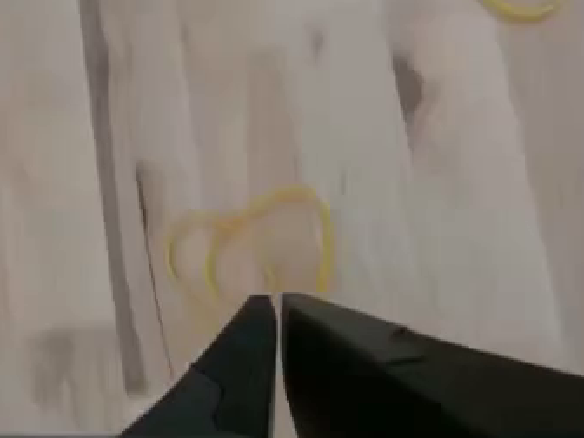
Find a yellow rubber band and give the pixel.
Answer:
[256,252]

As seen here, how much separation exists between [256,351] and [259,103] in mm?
175

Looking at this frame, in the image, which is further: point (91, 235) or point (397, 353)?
point (91, 235)

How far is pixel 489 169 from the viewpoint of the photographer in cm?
23.9

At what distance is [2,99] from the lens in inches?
9.42

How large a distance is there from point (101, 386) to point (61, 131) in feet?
0.367

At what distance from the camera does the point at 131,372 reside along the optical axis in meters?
0.227

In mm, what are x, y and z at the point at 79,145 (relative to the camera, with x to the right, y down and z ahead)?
(-94, -33, 237)

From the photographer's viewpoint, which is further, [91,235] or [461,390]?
[91,235]

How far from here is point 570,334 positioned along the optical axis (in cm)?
23.3

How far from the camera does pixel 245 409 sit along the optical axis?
6.4 centimetres

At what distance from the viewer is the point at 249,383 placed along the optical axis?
7.0 cm

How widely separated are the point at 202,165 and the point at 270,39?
0.063 metres

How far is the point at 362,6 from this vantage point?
0.246 m

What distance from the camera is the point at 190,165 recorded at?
0.778 feet

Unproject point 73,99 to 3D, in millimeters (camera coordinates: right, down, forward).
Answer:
(-97, -53, 239)

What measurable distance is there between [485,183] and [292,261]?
84 mm
